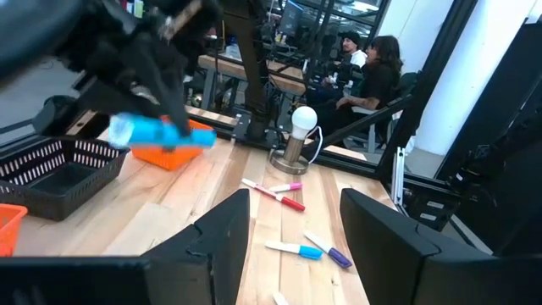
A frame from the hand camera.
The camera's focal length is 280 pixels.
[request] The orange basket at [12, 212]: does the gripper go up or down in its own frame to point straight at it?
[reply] down
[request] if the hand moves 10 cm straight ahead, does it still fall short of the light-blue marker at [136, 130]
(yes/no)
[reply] no
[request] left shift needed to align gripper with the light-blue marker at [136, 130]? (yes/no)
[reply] yes
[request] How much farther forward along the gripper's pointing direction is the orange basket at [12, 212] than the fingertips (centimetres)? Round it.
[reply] approximately 15 cm
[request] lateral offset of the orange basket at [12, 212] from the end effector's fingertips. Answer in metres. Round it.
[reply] 0.28 m to the left
